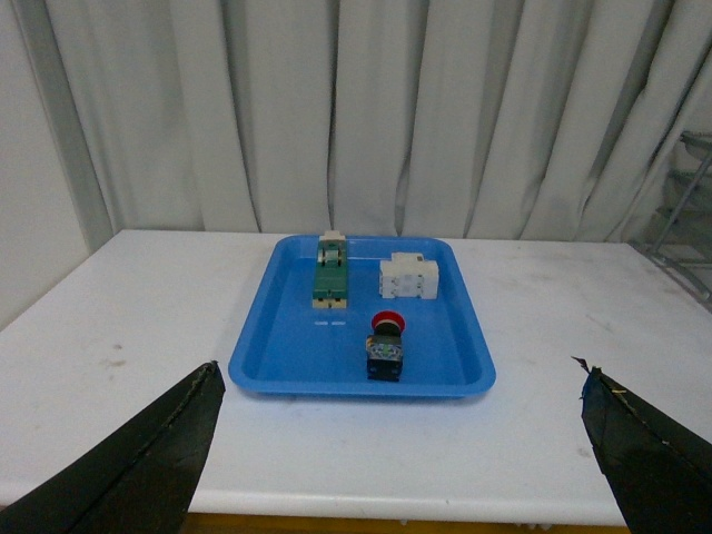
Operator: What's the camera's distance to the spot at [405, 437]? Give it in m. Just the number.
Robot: 0.405
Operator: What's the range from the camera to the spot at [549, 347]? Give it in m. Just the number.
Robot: 0.517
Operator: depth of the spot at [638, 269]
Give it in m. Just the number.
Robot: 0.677
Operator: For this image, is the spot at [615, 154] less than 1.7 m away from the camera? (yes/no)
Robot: yes
